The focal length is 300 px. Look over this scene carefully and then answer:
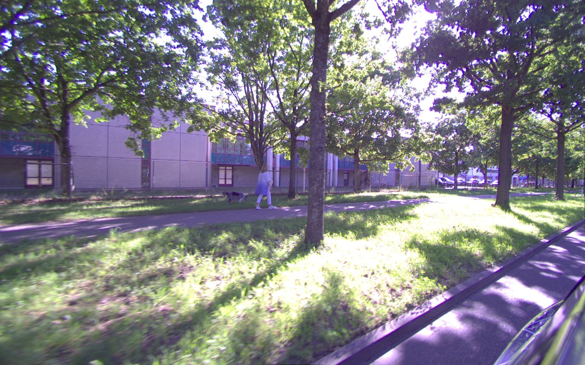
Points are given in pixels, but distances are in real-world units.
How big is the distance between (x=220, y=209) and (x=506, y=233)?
833 centimetres

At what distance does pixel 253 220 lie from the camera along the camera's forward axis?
8.17 metres

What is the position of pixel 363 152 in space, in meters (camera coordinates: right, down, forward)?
(7.12, -2.41, 28.84)

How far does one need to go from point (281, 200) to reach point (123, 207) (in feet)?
20.4

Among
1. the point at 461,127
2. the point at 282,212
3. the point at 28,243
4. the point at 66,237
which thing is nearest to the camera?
the point at 28,243

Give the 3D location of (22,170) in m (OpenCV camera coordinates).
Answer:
(-23.37, -0.69, 26.57)

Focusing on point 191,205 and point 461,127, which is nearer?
point 191,205

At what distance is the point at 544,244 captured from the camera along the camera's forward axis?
6.94 meters

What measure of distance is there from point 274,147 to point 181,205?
12.6 m

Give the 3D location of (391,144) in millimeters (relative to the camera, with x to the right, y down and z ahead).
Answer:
(7088, -2272, 20845)

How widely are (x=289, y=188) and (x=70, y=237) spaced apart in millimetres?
30435

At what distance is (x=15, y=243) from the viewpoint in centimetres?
498

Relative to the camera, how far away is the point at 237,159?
120 feet

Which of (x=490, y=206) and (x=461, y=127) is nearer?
(x=490, y=206)

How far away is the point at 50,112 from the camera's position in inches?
560

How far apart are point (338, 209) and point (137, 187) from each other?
20.2 metres

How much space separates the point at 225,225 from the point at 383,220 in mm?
5033

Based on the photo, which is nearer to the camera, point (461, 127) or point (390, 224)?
point (390, 224)

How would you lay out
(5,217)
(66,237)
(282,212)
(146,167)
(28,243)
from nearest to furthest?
(28,243)
(66,237)
(5,217)
(282,212)
(146,167)

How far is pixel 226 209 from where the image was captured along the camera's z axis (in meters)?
10.4

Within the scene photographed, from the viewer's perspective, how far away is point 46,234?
605cm

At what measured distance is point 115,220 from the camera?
7742mm

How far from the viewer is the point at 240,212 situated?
389 inches
